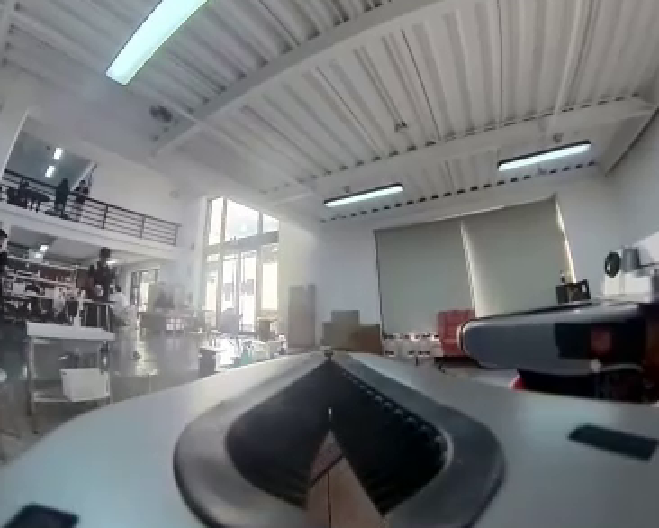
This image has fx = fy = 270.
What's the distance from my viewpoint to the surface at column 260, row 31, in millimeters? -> Roughly 1440 millimeters from the viewpoint.
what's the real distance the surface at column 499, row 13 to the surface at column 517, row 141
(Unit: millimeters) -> Best guess: 1654 millimeters.
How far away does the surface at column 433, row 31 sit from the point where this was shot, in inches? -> Maybe 57.5 inches.
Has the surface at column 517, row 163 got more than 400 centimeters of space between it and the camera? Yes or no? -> No.
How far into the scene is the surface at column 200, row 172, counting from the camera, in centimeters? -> 319.7 centimeters.
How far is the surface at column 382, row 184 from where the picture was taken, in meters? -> Around 3.988 meters.
